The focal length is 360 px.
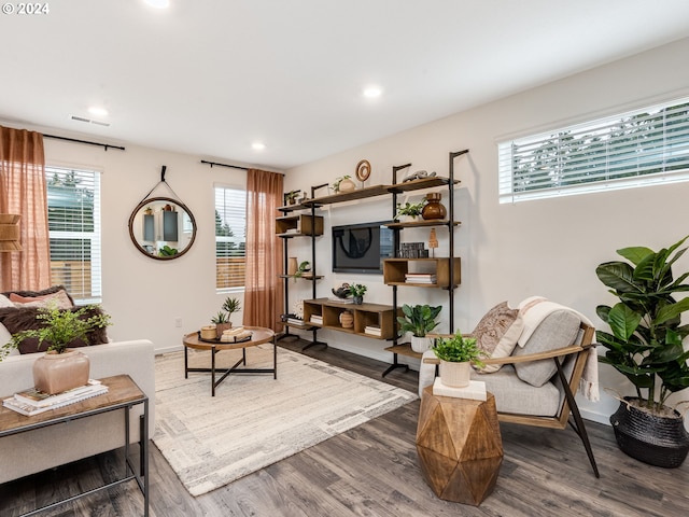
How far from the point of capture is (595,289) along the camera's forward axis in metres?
2.66

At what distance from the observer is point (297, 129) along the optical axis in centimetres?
393

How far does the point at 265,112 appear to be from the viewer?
3459 millimetres

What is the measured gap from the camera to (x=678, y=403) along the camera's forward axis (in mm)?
2229

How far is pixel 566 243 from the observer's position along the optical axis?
2.80 metres

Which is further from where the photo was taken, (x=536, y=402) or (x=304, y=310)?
(x=304, y=310)

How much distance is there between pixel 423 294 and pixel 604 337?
173 centimetres

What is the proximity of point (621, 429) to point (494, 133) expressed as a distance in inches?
95.2

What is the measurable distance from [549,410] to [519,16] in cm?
228

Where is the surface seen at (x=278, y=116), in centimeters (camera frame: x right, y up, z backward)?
(-65, 140, -357)

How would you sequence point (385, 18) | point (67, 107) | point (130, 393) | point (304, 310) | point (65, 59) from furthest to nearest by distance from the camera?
point (304, 310) → point (67, 107) → point (65, 59) → point (385, 18) → point (130, 393)

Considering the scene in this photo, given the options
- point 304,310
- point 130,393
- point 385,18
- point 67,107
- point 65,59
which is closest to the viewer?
point 130,393

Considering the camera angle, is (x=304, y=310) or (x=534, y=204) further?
(x=304, y=310)

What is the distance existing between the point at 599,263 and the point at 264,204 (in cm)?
424

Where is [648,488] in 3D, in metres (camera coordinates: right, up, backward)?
(1.61, -1.21, -1.91)

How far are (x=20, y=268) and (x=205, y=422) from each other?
8.59 feet

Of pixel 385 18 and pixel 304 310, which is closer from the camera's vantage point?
pixel 385 18

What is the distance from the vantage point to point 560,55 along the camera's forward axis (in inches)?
97.7

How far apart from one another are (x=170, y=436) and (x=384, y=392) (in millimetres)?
1737

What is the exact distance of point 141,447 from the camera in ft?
6.86

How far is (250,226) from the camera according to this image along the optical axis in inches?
208

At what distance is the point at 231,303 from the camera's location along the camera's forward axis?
396 centimetres

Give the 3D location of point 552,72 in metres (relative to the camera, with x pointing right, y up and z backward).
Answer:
(1.57, 1.40, -2.73)
